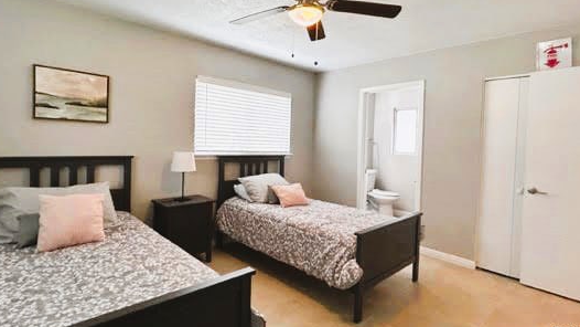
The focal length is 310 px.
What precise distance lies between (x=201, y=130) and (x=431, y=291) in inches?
116

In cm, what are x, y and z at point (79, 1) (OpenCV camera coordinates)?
(-181, -139, 255)

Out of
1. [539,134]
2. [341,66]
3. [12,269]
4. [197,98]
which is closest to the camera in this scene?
[12,269]

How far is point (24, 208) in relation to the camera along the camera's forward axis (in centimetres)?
216

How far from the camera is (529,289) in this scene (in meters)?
3.02

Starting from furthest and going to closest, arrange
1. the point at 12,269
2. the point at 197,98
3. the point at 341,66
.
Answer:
1. the point at 341,66
2. the point at 197,98
3. the point at 12,269

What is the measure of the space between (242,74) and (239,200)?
1.63m

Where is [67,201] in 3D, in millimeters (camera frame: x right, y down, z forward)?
(-1560, 264, 2141)

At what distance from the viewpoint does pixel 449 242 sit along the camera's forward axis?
3639 millimetres

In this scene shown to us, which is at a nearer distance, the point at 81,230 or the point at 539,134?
the point at 81,230

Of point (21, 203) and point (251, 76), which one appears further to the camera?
point (251, 76)

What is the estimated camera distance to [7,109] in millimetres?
2417

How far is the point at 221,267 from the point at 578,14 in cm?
403

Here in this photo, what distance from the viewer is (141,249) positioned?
6.83 feet

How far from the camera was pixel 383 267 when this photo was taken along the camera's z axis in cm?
264

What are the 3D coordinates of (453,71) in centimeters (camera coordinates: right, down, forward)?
(189, -107, 352)

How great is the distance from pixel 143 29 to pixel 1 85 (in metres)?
1.30

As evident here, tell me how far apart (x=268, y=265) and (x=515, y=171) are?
9.12 feet

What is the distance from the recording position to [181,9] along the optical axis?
2.65m

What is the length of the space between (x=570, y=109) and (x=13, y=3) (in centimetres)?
483

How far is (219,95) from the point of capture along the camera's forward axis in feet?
12.4

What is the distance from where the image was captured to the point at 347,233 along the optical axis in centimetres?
252

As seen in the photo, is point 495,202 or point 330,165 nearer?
point 495,202
